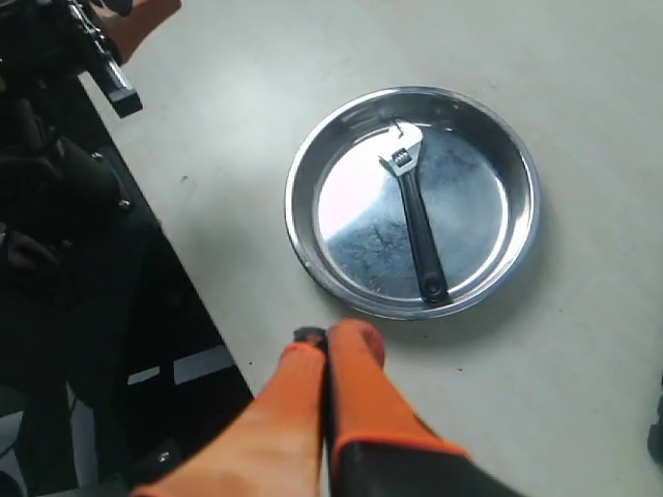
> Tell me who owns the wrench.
Can't tell from the photo.
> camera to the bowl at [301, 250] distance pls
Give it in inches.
19.0 inches.
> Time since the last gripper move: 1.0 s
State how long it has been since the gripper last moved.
1.0 s
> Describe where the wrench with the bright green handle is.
The wrench's handle is black, not green, and it lies inside the round metal dish.
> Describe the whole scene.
An adjustable wrench with a dark handle lies in a round, shiny metal dish on a pale surface. Orange gripper fingers reach in from the bottom, and dark mechanical parts fill the left side.
